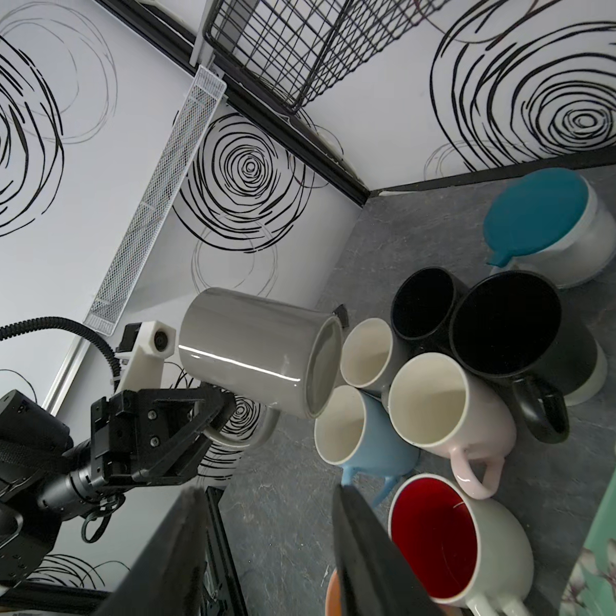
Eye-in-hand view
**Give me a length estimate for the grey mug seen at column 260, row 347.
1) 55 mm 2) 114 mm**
2) 114 mm

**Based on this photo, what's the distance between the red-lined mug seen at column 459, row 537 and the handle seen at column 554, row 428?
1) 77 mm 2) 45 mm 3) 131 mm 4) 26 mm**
3) 131 mm

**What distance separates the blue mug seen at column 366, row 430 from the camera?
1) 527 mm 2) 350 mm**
2) 350 mm

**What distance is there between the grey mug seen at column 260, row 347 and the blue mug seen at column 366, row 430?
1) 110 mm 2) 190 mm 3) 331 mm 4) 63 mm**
2) 190 mm

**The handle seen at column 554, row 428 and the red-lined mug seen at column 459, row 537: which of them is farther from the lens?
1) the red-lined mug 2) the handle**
1) the red-lined mug

